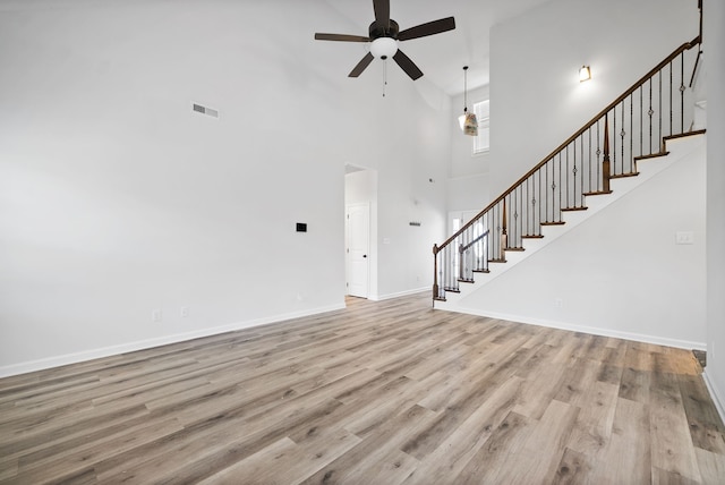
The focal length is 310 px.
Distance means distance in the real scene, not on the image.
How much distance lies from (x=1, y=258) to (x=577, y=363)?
5.55 m

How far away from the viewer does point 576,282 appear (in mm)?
4270

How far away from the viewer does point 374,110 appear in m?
6.35

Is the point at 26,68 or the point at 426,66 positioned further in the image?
the point at 426,66

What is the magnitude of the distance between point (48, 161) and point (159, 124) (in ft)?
3.65

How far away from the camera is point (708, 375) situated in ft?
8.38

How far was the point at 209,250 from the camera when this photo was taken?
405cm

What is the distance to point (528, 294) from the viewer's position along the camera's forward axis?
15.3 ft

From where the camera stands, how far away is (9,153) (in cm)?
283

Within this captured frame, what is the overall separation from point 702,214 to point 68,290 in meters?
6.85

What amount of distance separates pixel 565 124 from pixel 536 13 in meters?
2.16

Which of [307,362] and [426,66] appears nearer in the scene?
[307,362]

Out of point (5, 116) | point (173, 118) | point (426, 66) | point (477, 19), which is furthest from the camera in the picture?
point (426, 66)

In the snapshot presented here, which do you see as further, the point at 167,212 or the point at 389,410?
the point at 167,212

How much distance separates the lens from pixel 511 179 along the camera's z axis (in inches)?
233

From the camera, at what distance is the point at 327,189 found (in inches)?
216

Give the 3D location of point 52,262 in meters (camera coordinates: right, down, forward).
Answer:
(-3.05, 0.20, 3.03)

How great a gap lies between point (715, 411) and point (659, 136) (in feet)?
13.2

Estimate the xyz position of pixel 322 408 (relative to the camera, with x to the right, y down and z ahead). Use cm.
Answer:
(-29, 120, 222)

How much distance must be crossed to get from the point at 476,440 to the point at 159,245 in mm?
3767

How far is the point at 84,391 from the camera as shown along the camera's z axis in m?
2.55

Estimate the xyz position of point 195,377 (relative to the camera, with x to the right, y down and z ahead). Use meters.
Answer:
(-1.51, 1.22, 2.78)

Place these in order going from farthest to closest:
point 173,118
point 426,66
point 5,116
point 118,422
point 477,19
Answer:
point 426,66
point 477,19
point 173,118
point 5,116
point 118,422
